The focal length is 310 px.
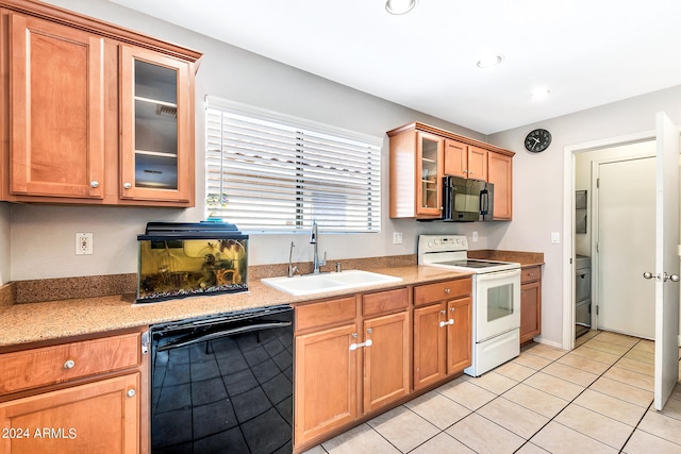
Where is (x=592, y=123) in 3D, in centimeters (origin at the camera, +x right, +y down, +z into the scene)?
(249, -102, 307)

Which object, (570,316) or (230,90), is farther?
(570,316)

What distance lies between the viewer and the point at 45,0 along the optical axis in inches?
63.4

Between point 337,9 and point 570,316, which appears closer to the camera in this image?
point 337,9

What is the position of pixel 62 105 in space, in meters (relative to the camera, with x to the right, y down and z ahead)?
(-1.23, -0.54, 1.37)

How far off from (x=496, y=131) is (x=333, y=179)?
2.49 metres

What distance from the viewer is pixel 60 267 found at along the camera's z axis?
5.19ft

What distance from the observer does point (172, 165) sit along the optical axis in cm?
161

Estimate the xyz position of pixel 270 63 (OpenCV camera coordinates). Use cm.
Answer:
(-51, -119, 225)

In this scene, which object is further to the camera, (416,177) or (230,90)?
(416,177)

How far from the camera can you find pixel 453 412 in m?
2.12

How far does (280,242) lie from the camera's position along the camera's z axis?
228cm

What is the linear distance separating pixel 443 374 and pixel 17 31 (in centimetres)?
309

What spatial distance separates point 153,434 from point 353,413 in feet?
3.55

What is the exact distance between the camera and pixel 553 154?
11.0 ft

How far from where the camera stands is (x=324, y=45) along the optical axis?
6.77 feet

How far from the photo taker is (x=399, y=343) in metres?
2.11

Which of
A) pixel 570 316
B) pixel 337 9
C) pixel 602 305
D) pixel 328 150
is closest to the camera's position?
pixel 337 9

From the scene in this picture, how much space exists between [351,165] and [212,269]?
149cm

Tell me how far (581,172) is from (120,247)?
4.92m

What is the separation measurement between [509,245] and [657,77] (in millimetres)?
1961

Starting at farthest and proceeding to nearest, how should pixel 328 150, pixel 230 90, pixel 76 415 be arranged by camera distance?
pixel 328 150 → pixel 230 90 → pixel 76 415

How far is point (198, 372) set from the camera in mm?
1356
